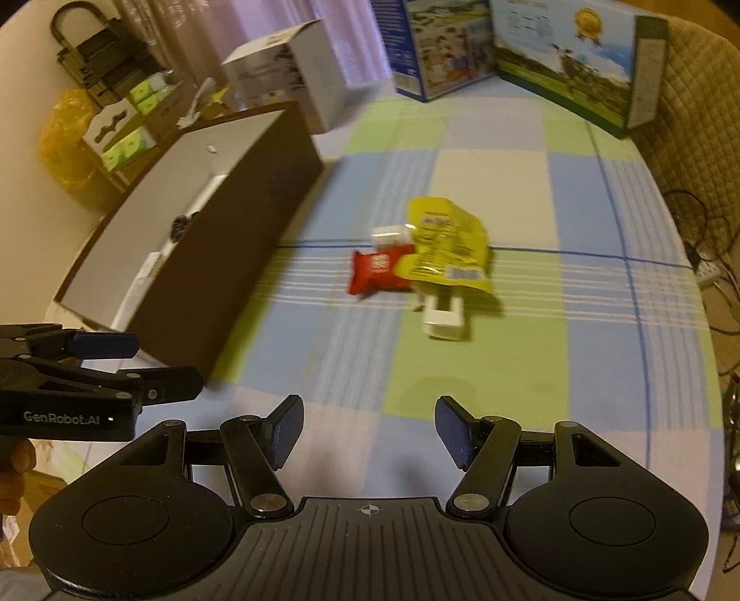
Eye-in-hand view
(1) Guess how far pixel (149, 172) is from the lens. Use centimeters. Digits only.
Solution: 41.2
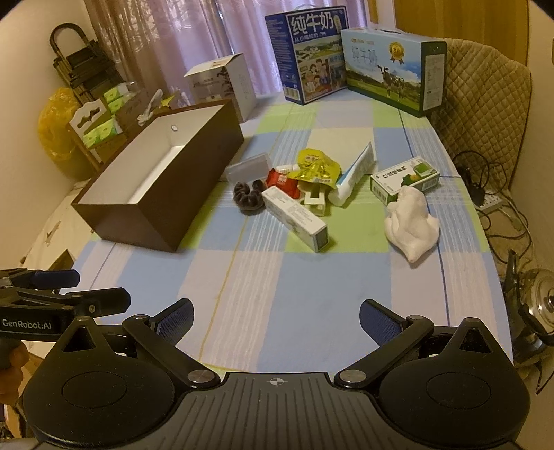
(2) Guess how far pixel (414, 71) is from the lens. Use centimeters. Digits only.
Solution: 43.3
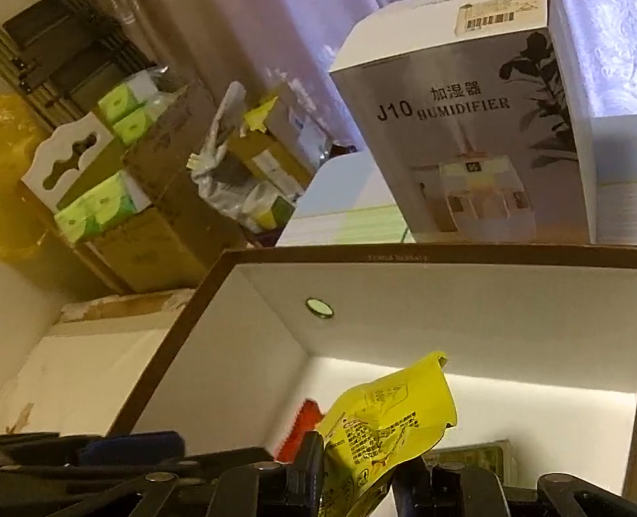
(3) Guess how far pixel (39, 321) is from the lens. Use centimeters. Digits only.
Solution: 137.8
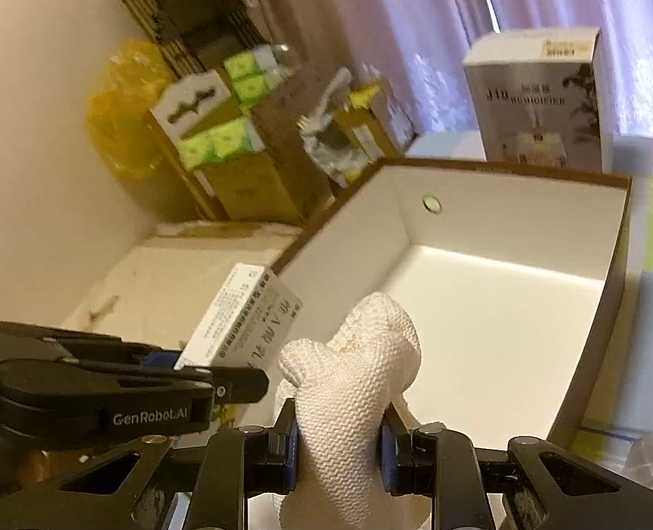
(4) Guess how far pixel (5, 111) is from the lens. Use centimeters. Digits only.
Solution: 111.8
